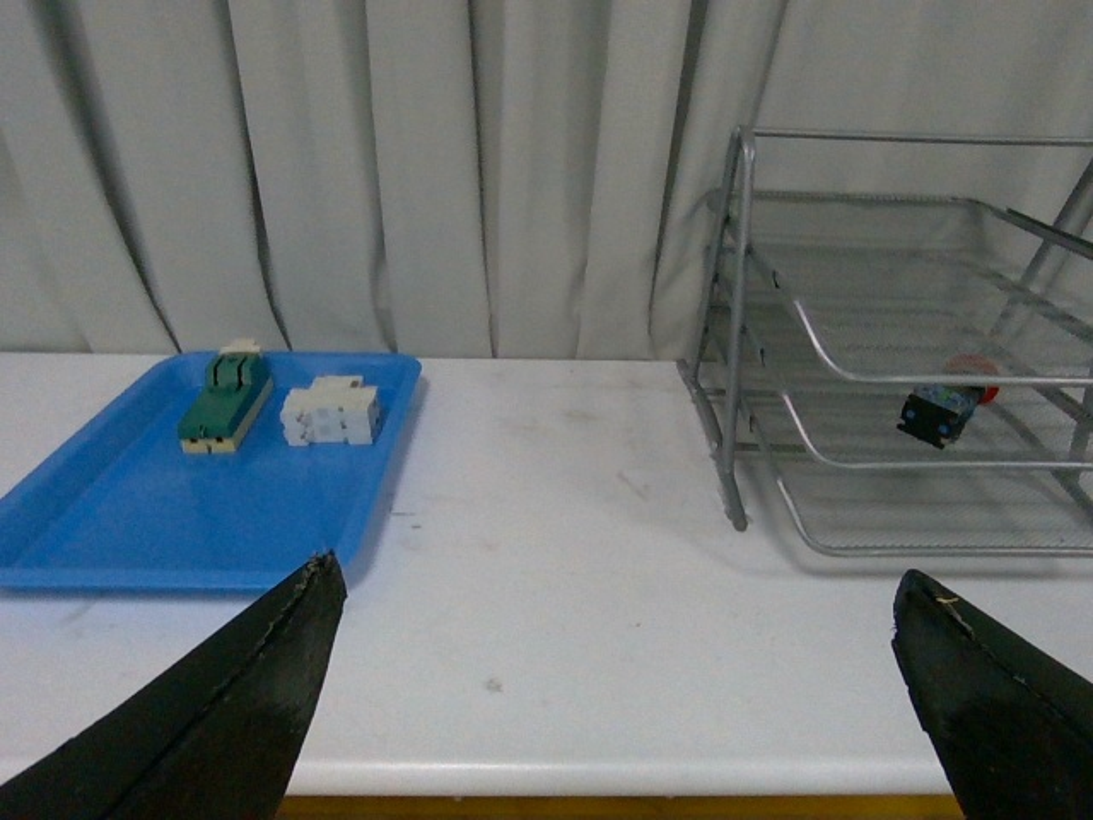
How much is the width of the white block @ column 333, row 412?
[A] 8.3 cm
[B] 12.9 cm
[A] 8.3 cm
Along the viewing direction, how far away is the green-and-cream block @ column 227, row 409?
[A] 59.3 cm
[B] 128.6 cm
[A] 59.3 cm
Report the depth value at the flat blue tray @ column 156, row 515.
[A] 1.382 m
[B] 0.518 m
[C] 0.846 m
[B] 0.518 m
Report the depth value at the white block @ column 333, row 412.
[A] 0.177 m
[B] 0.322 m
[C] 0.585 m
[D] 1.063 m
[C] 0.585 m
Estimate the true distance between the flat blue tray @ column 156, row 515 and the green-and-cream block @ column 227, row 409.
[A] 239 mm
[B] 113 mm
[B] 113 mm
